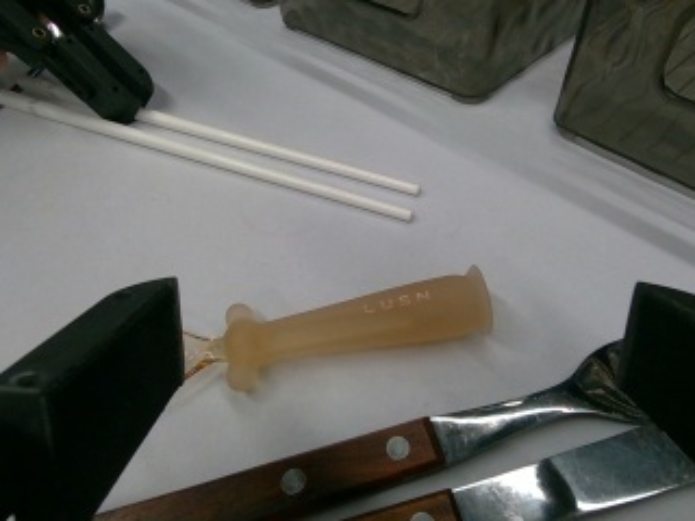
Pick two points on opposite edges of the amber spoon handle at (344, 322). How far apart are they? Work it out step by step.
Real span ≈ 8.4 cm
Edges: (215, 355), (487, 287)
Apparent span = √((487 − 215)² + (355 − 287)²) = 280 px
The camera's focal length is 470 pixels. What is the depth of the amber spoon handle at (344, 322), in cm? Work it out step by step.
Distance from the camera = focal length × real span ÷ apparent span = 470 × 8.4 ÷ 280 = 14.1 cm
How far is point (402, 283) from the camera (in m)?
0.159
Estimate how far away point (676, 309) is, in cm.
6.9
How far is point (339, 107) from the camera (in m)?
0.229
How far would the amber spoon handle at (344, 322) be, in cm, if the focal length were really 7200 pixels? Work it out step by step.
Distance from the camera = focal length × real span ÷ apparent span = 7200 × 8.4 ÷ 280 = 216.0 cm
